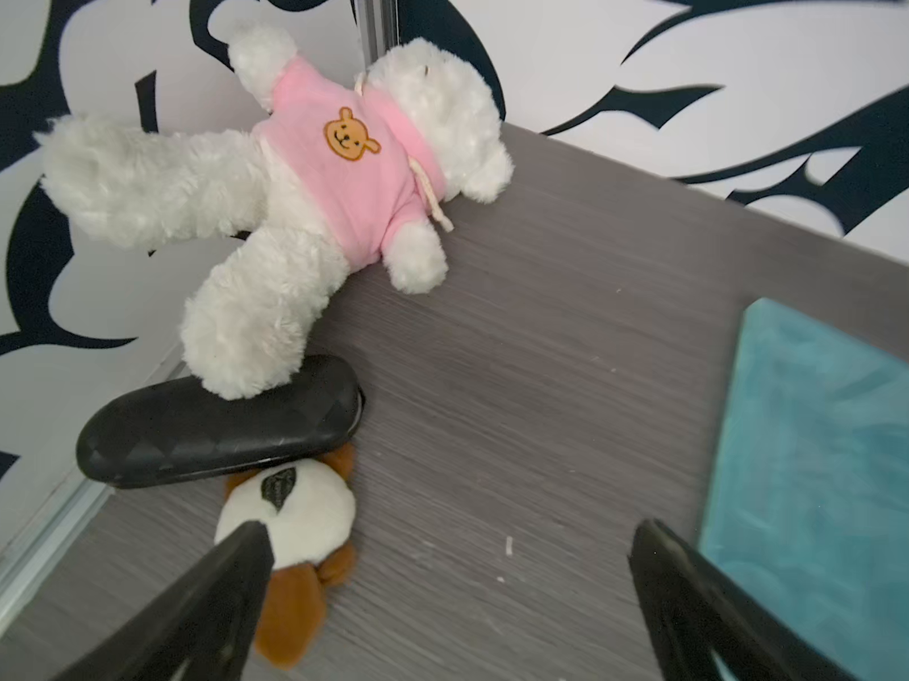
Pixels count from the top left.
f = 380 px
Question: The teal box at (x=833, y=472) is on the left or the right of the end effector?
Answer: right

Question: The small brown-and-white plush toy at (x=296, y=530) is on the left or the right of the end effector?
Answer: left

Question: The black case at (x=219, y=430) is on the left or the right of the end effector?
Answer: left

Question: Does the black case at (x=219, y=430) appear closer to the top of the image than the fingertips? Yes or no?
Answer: Yes

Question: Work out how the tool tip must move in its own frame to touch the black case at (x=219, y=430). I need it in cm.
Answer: 12.6 left, 5.8 down, 10.9 forward

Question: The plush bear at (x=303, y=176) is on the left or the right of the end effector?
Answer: left

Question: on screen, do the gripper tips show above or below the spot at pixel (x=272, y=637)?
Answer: Above

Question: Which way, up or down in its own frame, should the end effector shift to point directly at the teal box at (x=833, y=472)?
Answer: down

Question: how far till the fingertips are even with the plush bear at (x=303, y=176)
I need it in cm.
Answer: 21.0

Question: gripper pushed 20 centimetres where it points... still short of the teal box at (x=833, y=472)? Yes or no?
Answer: No

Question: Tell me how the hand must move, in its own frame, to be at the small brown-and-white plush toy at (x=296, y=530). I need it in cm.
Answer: 7.8 left, 9.6 down, 7.7 forward

